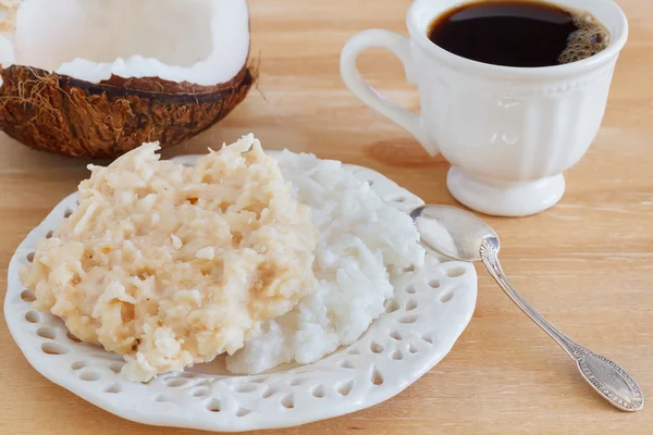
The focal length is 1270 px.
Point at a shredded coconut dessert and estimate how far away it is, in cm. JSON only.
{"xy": [176, 257], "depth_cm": 43.0}
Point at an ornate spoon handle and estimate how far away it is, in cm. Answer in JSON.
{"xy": [581, 355], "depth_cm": 43.1}
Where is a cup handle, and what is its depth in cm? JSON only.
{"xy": [370, 91], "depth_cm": 53.9}
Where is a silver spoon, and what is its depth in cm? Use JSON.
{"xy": [484, 249], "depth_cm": 47.1}
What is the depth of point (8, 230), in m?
0.506
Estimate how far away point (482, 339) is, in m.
0.452
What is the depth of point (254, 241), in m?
0.431
